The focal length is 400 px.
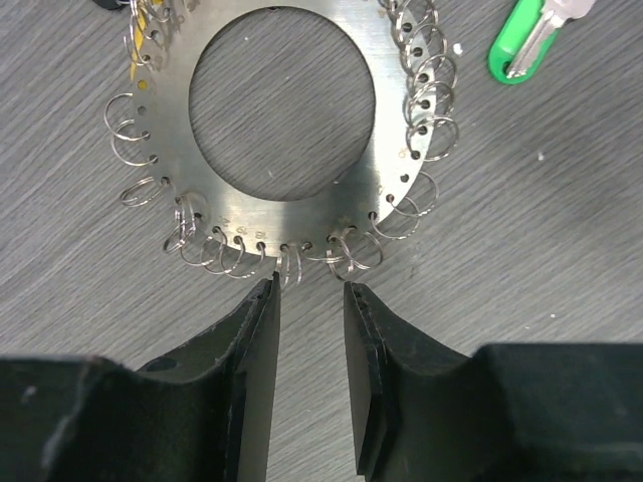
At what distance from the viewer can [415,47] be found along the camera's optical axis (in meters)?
0.17

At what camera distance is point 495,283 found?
0.19m

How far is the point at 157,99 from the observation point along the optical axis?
0.606ft

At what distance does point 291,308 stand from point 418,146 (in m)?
0.10

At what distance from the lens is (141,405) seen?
0.128ft

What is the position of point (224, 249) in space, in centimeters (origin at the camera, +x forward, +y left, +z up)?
(19.7, 4.9, -0.3)

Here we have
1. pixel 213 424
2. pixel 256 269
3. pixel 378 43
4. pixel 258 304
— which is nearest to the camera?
pixel 213 424

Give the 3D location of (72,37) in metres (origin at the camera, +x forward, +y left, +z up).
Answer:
(0.184, 0.118, 0.097)

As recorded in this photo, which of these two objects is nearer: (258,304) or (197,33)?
(258,304)

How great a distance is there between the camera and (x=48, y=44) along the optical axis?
18.6cm

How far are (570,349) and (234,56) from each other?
0.608 ft

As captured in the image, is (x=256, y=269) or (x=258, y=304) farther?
(x=256, y=269)

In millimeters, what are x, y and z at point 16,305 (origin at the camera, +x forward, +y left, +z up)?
(209, 164, -33)

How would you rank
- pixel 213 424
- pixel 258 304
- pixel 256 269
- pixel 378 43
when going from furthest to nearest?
1. pixel 256 269
2. pixel 378 43
3. pixel 258 304
4. pixel 213 424

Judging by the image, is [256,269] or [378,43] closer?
[378,43]

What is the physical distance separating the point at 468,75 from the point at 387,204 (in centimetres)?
6.8

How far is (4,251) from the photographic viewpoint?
0.20 m

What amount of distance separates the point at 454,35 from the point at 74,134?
0.18 metres

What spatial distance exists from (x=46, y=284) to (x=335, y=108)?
0.573ft

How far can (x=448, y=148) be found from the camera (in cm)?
18.2

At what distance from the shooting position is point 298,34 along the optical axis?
0.585 ft

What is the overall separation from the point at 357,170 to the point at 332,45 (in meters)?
0.06

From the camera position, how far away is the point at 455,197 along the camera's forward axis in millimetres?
185
